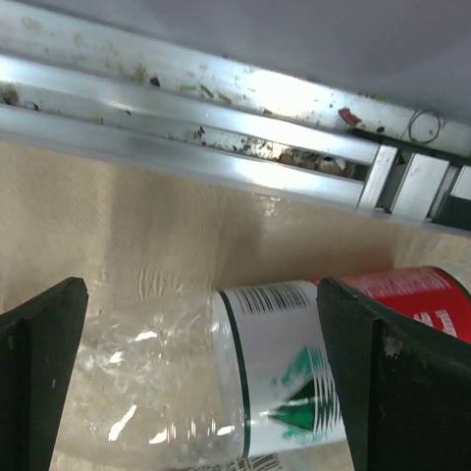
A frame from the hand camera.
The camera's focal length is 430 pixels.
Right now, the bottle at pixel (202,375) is 3.2 centimeters from the gripper tips.
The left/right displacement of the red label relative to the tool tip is 8.1 centimeters to the right.
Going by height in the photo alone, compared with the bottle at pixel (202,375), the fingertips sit higher.
